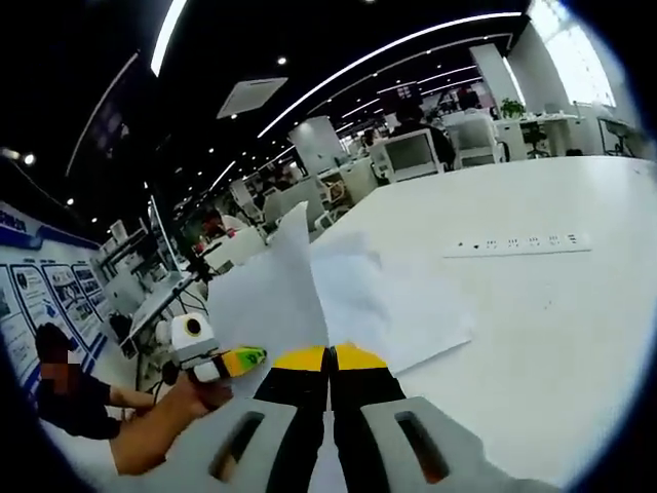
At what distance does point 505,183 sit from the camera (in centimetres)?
44.8

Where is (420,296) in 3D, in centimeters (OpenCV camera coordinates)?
(13.4, 6.9, 29.3)

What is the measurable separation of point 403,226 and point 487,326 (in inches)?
14.31

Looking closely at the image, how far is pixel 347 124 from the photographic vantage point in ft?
16.493

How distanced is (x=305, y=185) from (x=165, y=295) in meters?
1.754

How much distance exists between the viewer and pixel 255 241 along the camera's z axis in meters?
2.018

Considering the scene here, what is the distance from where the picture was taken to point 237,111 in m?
2.780

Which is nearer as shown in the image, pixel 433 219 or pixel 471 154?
pixel 433 219

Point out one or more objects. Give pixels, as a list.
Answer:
- white power strip [524,244]
- white table [575,339]

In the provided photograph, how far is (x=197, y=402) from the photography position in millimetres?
211

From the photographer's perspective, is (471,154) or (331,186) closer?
(471,154)

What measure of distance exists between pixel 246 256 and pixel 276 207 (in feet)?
3.785

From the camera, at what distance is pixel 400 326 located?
0.264 meters

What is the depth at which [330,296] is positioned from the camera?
403 mm

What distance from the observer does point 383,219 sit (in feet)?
2.053

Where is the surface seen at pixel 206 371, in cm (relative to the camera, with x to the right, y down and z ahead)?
(-13.7, 13.6, 18.6)

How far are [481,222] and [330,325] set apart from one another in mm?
364
